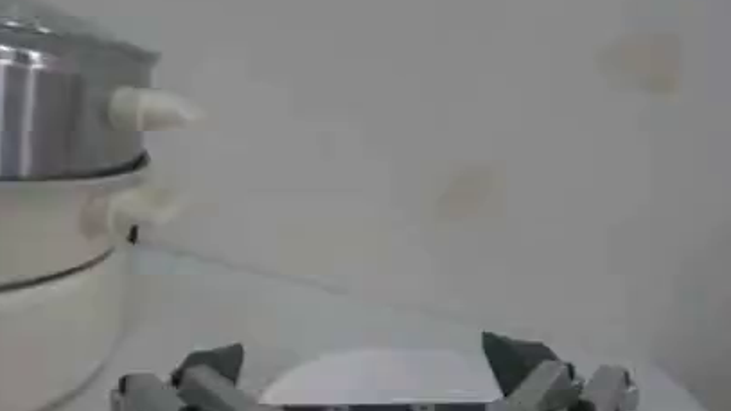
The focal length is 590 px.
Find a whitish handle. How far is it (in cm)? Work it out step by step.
Position in the image: (144, 110)
Endpoints: (108, 109), (198, 109)
Apparent size = 198 − 108 = 90 px
Real size ≈ 5.0 cm
Distance = focal length × real size / apparent size = 590 × 5.0 / 90 = 32.8 cm
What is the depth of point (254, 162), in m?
0.654
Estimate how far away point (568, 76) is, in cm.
59.9
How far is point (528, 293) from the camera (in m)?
0.646
